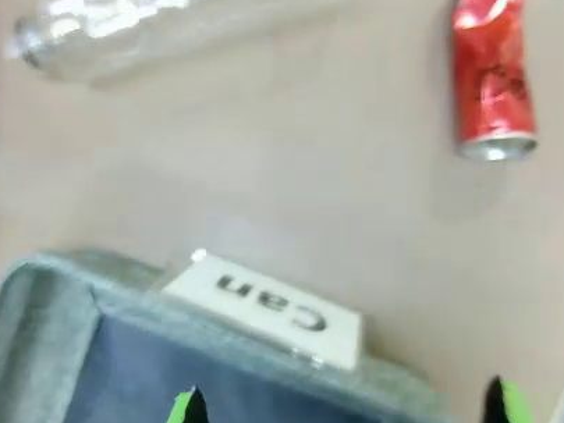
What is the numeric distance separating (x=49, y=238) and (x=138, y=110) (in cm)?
11.1

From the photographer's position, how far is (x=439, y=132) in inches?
12.75

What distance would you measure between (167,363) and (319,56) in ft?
0.754

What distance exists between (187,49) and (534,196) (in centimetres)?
25.7

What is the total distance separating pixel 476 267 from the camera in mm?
314

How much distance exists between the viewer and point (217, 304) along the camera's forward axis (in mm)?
262

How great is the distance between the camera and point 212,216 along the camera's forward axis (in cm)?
32.8

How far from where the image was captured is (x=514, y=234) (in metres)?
0.315

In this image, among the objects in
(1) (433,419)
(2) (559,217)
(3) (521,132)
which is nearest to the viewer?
(1) (433,419)

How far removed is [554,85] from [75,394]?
40.6 cm

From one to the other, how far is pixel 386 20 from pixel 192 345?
0.844 feet

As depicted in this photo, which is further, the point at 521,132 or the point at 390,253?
the point at 390,253

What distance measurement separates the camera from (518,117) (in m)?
0.277

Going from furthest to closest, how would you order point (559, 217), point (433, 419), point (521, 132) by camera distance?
1. point (559, 217)
2. point (521, 132)
3. point (433, 419)

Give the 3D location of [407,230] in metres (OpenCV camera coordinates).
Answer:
(0.081, 0.011, 0.319)

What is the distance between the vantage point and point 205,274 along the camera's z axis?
0.294 meters

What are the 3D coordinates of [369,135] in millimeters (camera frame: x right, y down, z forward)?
(58, -50, 327)

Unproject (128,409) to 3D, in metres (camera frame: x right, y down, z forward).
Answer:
(-0.104, 0.135, 0.318)

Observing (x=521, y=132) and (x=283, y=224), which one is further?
(x=283, y=224)

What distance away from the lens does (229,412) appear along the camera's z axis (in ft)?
1.031

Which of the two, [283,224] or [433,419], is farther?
[283,224]

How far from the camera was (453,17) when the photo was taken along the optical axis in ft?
1.008

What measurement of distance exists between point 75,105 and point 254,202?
0.150 meters
